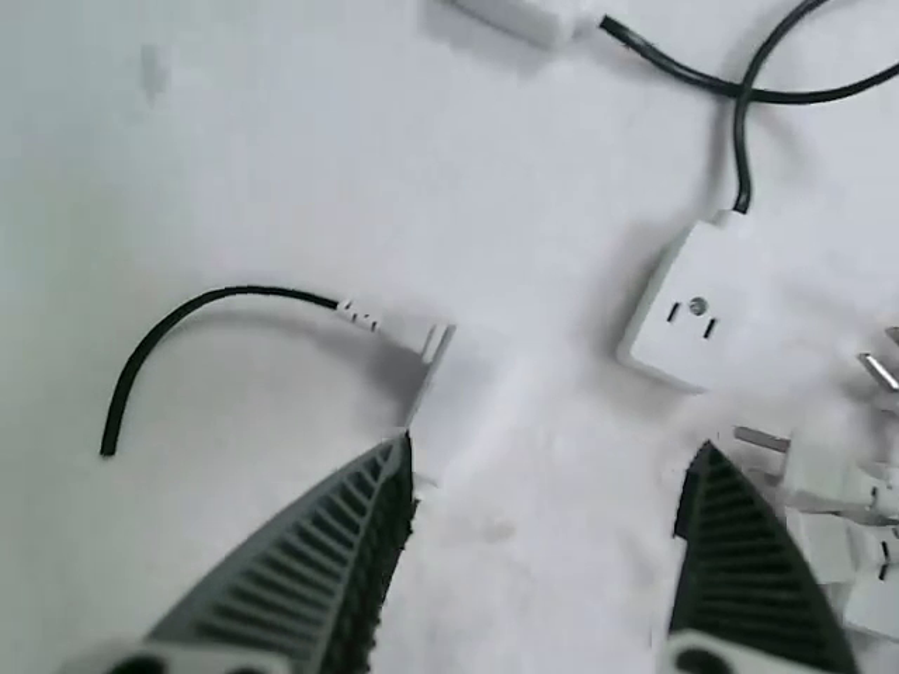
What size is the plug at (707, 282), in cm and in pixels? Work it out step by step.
Actual span: about 5.4 cm
Endpoints: (663, 381), (739, 214)
Apparent span = sqrt((739 - 663)^2 + (381 - 214)^2) = 183 px
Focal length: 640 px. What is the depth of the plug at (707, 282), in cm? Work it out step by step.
Distance = focal length * actual span / apparent span = 640 * 5.4 / 183 = 18.9 cm
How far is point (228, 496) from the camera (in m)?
0.215
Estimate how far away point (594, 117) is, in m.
0.198
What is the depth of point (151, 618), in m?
0.218
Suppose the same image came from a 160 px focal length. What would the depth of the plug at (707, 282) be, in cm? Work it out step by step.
Distance = focal length * actual span / apparent span = 160 * 5.4 / 183 = 4.7 cm
